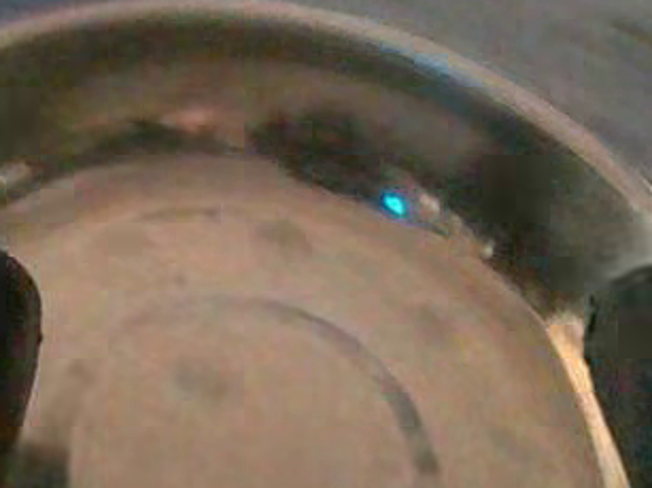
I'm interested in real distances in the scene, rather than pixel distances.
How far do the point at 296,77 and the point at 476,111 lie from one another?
34 millimetres

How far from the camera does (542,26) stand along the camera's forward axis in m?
0.220

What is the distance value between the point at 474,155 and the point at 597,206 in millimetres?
23

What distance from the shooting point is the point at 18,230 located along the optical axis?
0.139 meters

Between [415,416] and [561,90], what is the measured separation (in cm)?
10.3

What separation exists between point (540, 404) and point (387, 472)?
0.029 m

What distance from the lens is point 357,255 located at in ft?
0.513

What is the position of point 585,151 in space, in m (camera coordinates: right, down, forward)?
(0.047, -0.017, 0.161)

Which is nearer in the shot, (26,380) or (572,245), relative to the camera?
(26,380)

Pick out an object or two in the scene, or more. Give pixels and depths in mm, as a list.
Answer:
- shallow steel dish (200,446): 123 mm

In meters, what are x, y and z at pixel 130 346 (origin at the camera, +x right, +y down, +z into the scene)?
(-0.030, 0.016, 0.131)

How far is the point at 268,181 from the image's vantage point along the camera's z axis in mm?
161

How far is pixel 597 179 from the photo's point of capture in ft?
0.515

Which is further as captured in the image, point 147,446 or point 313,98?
point 313,98

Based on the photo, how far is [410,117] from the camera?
0.533 feet

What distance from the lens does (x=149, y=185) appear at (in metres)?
0.152

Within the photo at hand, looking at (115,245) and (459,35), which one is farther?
(459,35)

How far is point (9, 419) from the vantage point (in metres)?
0.091
